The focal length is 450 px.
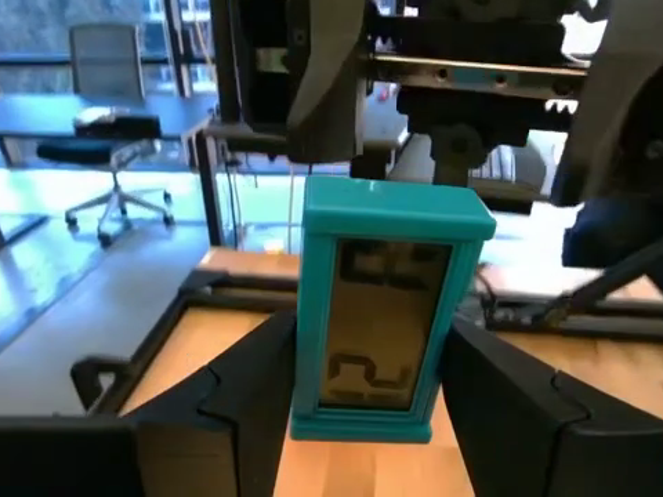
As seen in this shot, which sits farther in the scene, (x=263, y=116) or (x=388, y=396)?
(x=263, y=116)

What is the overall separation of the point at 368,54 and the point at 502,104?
0.051 metres

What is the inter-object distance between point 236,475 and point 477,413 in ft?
0.149

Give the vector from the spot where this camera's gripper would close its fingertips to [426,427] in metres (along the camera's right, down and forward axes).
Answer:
(0.015, 0.023, -0.001)

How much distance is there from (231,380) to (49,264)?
272.4 centimetres

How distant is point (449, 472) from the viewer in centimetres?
43.1

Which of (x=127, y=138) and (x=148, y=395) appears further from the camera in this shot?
(x=127, y=138)

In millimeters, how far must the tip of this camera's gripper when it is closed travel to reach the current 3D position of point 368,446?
394

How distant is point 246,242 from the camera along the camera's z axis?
2.427m

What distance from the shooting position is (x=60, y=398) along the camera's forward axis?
5.129 feet

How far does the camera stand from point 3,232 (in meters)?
2.568

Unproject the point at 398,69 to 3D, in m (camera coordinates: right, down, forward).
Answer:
(0.024, -0.065, 0.163)

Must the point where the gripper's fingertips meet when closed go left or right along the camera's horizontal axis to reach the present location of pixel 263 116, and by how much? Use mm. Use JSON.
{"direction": "left", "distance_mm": 38}

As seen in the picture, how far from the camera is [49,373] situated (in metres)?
1.671

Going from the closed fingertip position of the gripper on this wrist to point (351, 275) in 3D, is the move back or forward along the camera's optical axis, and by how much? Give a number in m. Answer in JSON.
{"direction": "back", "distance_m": 0.023}

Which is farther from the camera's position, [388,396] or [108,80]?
[108,80]

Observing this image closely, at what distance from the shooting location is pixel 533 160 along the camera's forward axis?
95.1 cm

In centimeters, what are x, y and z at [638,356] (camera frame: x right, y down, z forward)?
(39.1, 13.8, 56.9)

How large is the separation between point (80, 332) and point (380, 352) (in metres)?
2.115

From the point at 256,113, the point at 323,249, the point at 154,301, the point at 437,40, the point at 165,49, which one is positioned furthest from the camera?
the point at 165,49

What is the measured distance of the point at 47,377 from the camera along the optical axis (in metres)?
1.650

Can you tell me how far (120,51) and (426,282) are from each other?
2894 mm

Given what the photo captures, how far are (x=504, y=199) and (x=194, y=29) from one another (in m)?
2.832

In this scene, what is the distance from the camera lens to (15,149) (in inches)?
135.55

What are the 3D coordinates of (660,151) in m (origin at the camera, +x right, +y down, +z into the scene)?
(0.097, -0.029, 0.133)

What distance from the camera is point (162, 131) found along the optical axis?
1694mm

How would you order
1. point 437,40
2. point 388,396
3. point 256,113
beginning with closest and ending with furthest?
point 388,396
point 437,40
point 256,113
